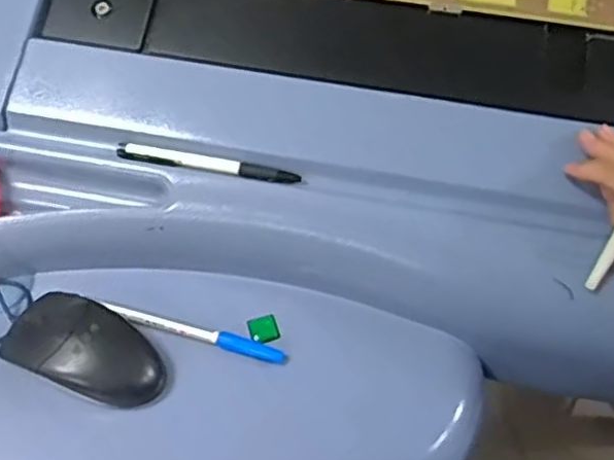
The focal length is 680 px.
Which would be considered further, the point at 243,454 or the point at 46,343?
the point at 243,454

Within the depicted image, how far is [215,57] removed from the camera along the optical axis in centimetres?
50.1

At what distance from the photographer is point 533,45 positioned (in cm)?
50.0

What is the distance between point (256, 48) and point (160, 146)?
10.1cm

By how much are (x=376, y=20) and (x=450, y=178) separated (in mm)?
137

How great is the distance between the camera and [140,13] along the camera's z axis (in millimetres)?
517

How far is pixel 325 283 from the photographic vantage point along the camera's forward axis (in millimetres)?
508

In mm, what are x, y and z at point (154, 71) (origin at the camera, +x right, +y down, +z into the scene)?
(-113, -117, 504)

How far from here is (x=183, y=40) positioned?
1.664 feet

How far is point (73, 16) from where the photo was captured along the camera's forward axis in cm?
52.0

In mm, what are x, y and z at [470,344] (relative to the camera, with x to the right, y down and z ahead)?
(120, 84, 496)

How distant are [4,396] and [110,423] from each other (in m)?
0.07

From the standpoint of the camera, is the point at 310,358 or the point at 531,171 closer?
the point at 531,171

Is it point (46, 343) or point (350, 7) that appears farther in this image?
point (350, 7)

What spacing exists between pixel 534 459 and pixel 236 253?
87.7 cm

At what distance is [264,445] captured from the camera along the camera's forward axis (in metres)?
0.52

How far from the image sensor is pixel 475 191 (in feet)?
1.53

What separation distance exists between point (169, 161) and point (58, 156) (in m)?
0.08

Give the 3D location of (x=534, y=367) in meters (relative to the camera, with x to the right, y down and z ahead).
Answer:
(0.166, 0.101, 0.491)

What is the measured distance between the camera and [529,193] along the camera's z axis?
0.46 metres

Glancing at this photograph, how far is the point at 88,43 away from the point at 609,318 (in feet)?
1.39
